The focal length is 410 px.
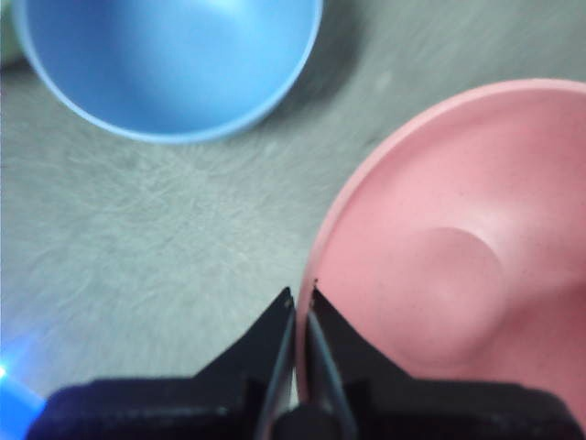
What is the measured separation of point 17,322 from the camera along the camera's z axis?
26.3cm

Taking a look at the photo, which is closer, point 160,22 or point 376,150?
point 376,150

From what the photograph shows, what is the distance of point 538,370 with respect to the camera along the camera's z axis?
16.4 centimetres

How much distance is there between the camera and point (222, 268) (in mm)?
270

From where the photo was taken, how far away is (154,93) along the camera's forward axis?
251mm

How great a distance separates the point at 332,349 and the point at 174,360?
20.4 centimetres

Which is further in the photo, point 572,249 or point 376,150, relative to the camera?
point 572,249

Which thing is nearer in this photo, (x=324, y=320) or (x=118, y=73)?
(x=324, y=320)

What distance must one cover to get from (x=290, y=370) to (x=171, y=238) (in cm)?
18.4

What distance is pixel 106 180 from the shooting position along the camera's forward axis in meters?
0.271

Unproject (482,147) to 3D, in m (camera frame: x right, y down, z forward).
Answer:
(0.068, -0.027, 0.155)

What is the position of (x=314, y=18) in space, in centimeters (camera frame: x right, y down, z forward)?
(0.7, -10.2, 21.2)

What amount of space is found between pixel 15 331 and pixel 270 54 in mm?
237

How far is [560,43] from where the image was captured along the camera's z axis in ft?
0.945

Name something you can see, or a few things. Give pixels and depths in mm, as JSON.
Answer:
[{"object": "red bowl", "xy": [459, 275], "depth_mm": 179}]

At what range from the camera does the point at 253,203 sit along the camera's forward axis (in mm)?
274

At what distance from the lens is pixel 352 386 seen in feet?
0.227

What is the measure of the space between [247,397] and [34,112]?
287 mm
